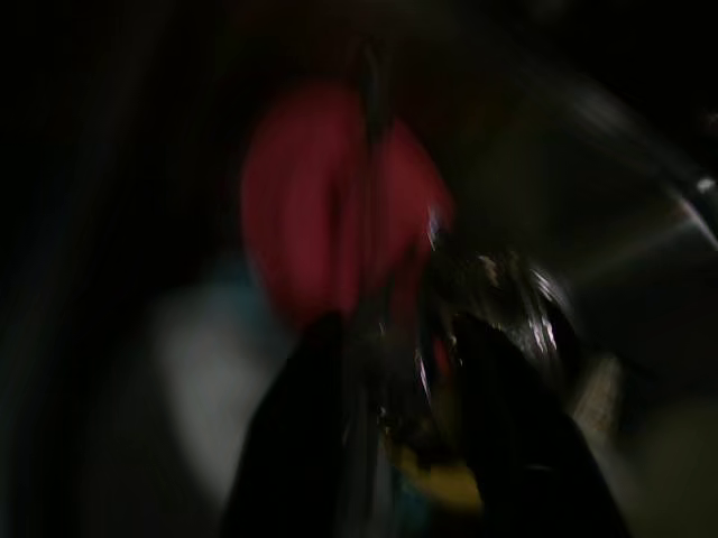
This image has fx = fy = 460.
nearer the camera, the point at (585, 294) or the red plate at (324, 202) ... the red plate at (324, 202)
the point at (278, 128)/the point at (563, 101) closer to camera ... the point at (278, 128)
camera-to-point at (583, 118) distance ... 36.0 cm
closest to lens, the point at (313, 148) or the point at (615, 419) ... the point at (313, 148)
the point at (247, 214) depth value ... 25.0 cm
line length the red plate at (324, 202) to the point at (247, 214) ... 5.6 cm
